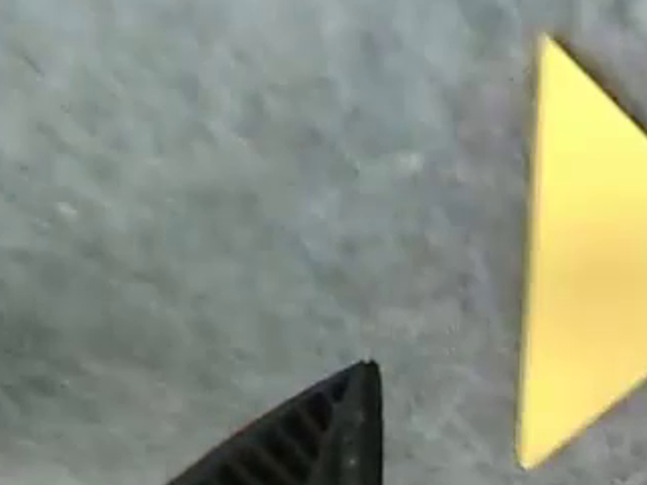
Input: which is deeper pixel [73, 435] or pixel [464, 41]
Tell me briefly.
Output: Probably pixel [73, 435].
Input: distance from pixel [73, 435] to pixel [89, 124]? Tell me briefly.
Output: Around 2.8 inches, point to point.
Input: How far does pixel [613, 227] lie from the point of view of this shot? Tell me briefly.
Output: Looks like 6.9 inches.
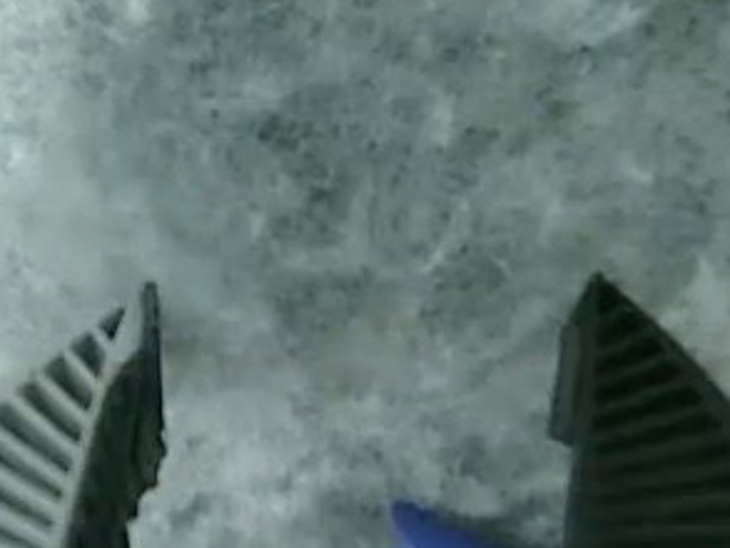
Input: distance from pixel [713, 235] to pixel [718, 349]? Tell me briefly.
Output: Around 0.6 inches, point to point.
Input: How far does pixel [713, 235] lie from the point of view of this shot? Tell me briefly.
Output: Looks like 5.2 inches.
